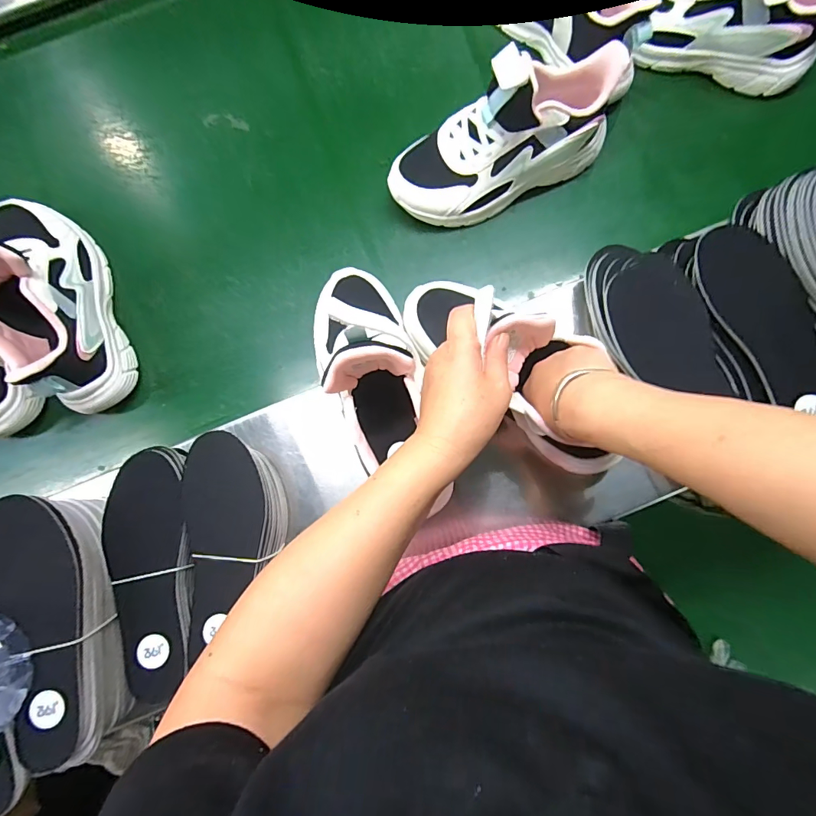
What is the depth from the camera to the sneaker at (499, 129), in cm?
42.7
